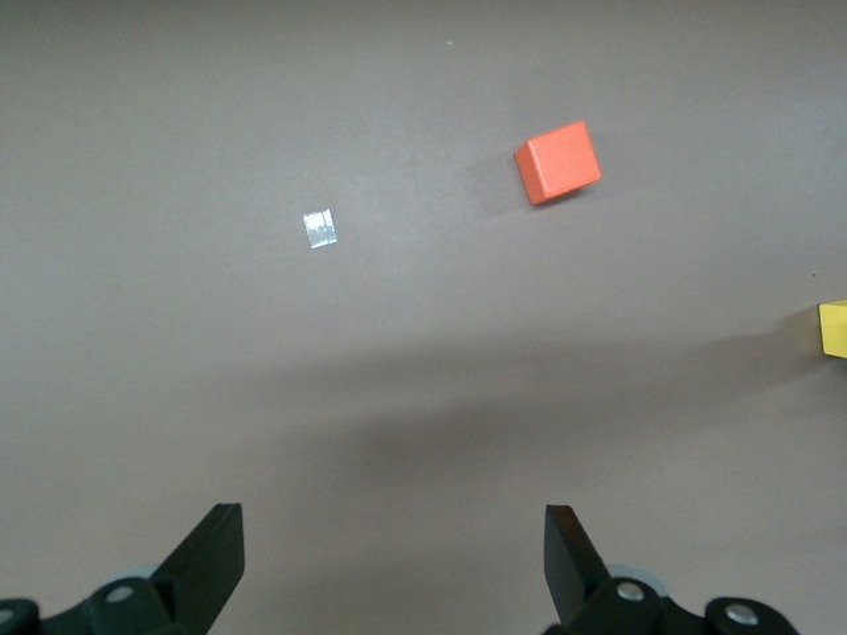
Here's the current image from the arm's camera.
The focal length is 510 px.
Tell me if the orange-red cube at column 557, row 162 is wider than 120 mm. No.
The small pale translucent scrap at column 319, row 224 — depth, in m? 0.453 m.
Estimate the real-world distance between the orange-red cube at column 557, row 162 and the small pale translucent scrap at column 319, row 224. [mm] 209 mm.
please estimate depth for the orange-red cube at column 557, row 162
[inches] 16.2 in.
